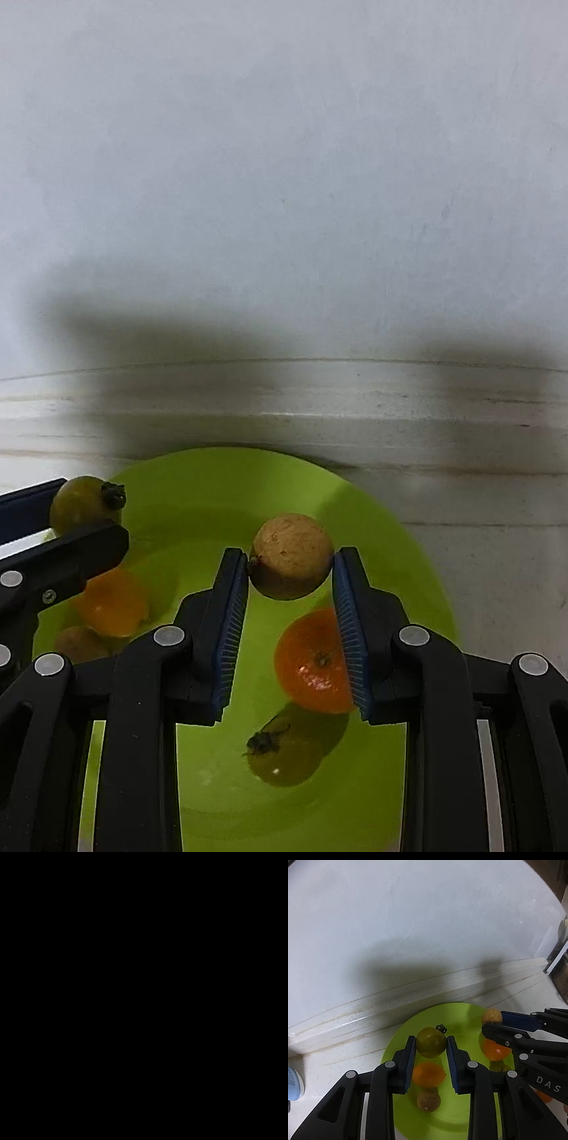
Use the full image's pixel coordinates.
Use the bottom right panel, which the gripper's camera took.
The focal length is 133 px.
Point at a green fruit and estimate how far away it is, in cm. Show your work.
Location: (431, 1043)
Edge pixels: (415, 1042), (446, 1042)
Size in pixels = 446 - 415 = 31 px
Actual size: about 2.6 cm
Distance = focal length * actual size / size in pixels = 133 * 2.6 / 31 = 11.2 cm
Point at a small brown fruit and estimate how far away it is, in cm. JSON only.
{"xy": [428, 1100], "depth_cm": 11.8}
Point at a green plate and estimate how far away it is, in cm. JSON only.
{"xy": [449, 1118], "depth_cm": 12.4}
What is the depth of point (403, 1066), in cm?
7.8
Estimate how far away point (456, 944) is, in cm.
13.8
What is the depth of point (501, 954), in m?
0.188
